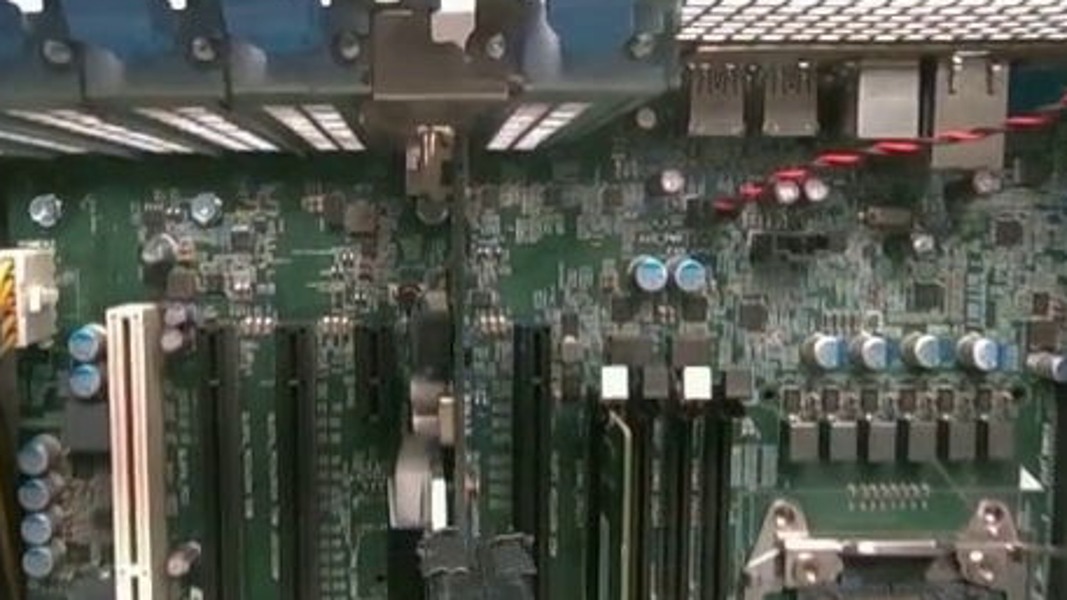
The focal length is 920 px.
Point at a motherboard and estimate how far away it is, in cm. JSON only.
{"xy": [748, 416], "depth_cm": 24.1}
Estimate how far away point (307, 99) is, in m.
0.137
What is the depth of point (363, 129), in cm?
17.8
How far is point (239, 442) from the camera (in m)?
0.241
